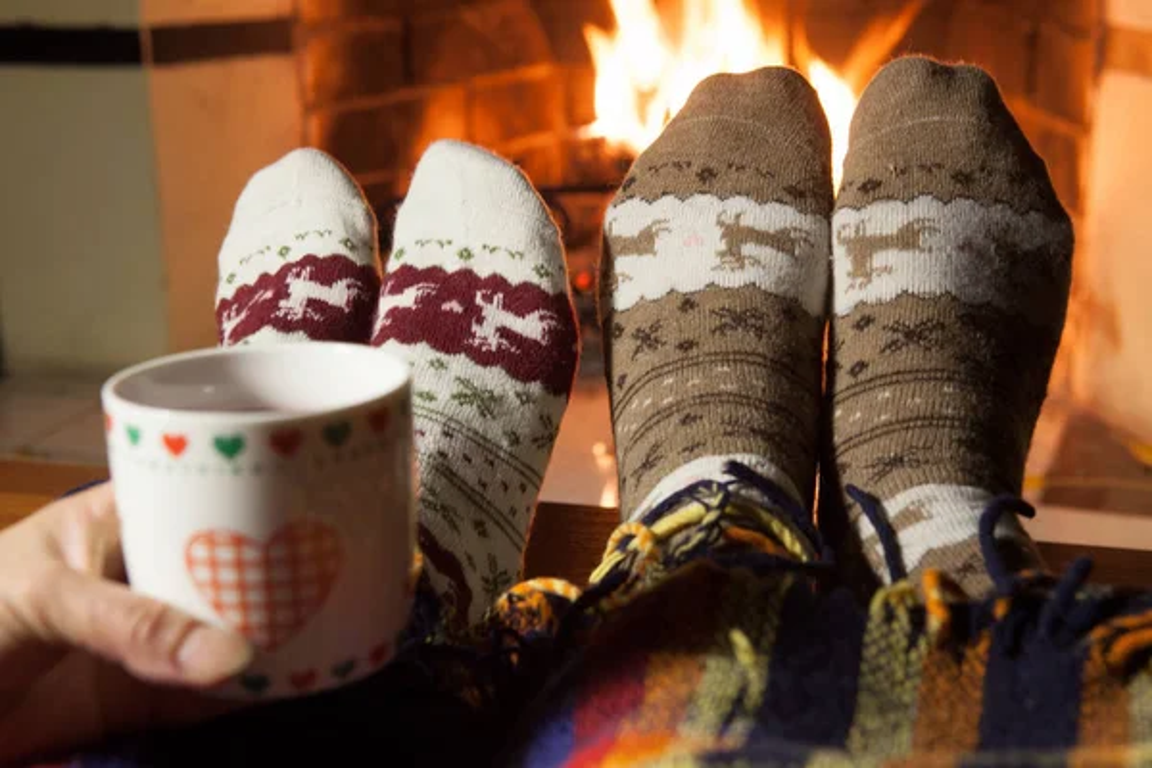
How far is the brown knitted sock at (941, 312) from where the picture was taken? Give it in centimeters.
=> 86 cm
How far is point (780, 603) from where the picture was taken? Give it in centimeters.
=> 58 cm
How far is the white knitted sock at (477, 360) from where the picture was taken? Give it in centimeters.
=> 87 cm
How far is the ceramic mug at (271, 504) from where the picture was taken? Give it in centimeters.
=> 50 cm
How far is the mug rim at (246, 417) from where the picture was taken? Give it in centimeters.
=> 49 cm
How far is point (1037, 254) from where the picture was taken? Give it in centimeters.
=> 90 cm
